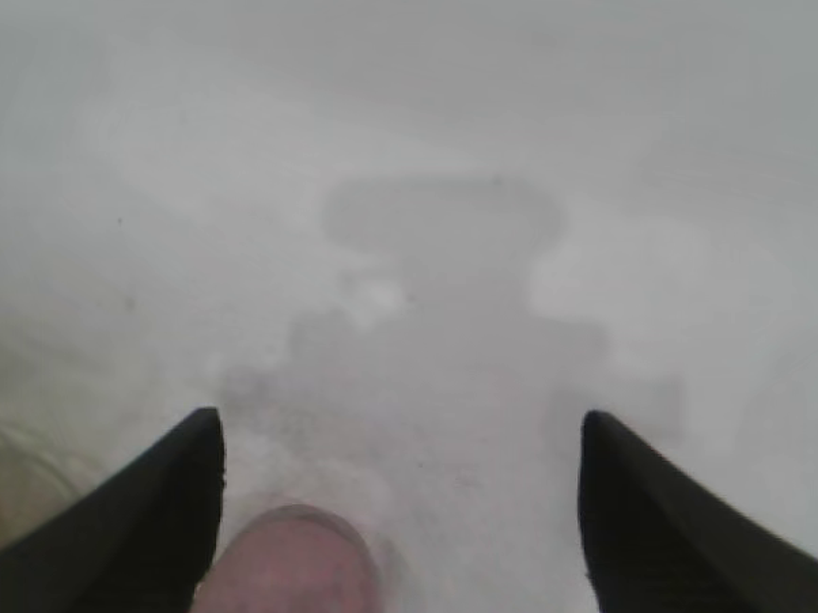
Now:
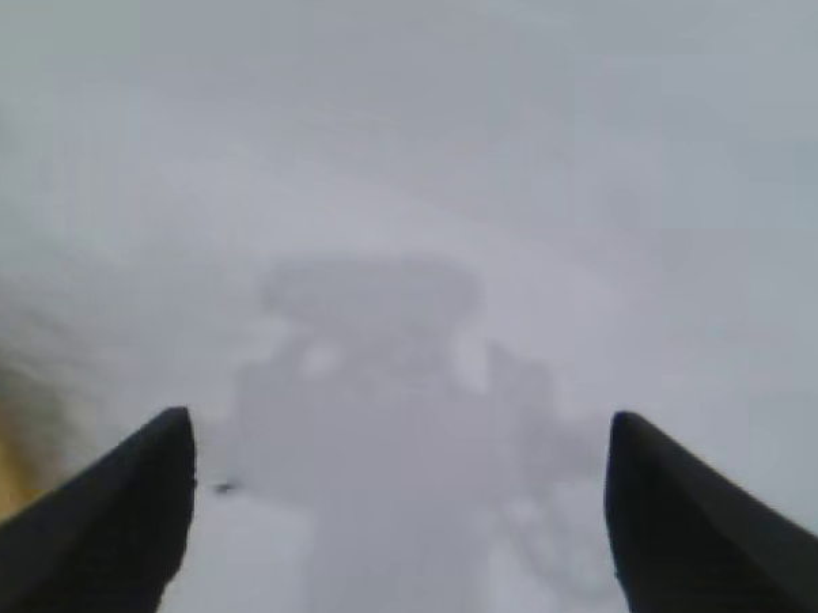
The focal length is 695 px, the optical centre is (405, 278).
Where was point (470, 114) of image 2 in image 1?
[513, 210]
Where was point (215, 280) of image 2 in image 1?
[234, 387]
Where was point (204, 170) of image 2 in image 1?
[226, 267]
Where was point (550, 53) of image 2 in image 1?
[608, 140]
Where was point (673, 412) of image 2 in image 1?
hidden
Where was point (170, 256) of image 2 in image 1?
[189, 359]
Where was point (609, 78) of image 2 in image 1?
[674, 169]
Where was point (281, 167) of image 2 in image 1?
[306, 266]
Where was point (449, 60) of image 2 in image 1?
[492, 147]
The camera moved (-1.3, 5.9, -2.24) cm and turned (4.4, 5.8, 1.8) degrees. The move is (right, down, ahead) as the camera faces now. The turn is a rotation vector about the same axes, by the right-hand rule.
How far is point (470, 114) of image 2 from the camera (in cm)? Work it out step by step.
In image 1: (513, 210)
Lens distortion: small
With the camera's turn undone = (513, 210) rotated by (-4.4, -5.8, -1.8) degrees = (440, 262)
Shift in y = 262 - 114 = 148 px
Pixels from centre = 262 - 278 = -16 px
Depth = (focal length * move down - pixels from centre * move ahead) / shift = (695 * 5.9 - (-16) * (-2.24)) / 148 = (4100.5 - 35.84) / 148 = 4064.66 / 148 = 27.5 cm
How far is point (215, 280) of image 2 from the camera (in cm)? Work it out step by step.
In image 1: (234, 387)
Lens distortion: small
With the camera's turn undone = (234, 387) rotated by (-4.4, -5.8, -1.8) degrees = (158, 454)
Shift in y = 454 - 280 = 174 px
Pixels from centre = 454 - 278 = 176 px
Depth = (focal length * move down - pixels from centre * move ahead) / shift = (695 * 5.9 - 176 * (-2.24)) / 174 = (4100.5 - (-394.24)) / 174 = 4494.74 / 174 = 25.8 cm
